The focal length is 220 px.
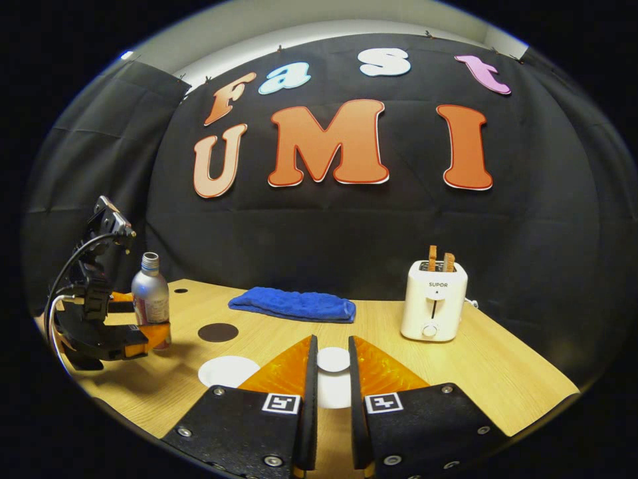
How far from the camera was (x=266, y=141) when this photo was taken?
630 millimetres

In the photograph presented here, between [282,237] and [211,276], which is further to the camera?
[211,276]

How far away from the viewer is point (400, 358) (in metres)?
0.30

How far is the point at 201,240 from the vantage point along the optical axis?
2.471 feet

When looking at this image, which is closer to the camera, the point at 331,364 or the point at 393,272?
the point at 331,364

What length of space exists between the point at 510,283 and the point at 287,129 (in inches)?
34.49

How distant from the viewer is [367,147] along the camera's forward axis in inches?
20.28

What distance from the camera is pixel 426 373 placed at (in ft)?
0.79

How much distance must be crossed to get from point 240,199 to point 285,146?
252mm

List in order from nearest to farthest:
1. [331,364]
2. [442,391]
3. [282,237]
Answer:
[442,391], [331,364], [282,237]

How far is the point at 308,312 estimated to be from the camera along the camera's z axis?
50.5cm

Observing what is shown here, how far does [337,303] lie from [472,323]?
1.192 feet

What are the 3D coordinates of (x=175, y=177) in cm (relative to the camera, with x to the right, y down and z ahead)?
(-69.1, -33.9, 80.3)

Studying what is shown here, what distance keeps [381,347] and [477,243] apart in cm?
39.5

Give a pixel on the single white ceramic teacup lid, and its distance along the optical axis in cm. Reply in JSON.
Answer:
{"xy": [333, 360], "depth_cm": 11.2}

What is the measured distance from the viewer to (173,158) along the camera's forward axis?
81.0 centimetres

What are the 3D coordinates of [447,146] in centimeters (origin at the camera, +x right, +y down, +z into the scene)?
(33.2, -28.3, 43.1)

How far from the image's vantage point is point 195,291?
26.39 inches
